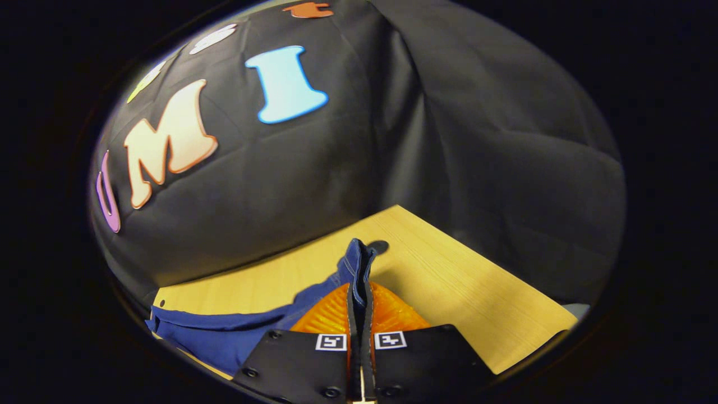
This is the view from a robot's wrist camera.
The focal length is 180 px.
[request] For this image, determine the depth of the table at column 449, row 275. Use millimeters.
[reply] 265
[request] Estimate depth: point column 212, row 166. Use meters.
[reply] 0.311
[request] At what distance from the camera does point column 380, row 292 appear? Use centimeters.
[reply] 11.5
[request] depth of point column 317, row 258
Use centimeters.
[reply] 40.9
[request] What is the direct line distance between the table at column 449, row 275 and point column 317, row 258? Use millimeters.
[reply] 297
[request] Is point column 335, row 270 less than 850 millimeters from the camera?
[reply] yes
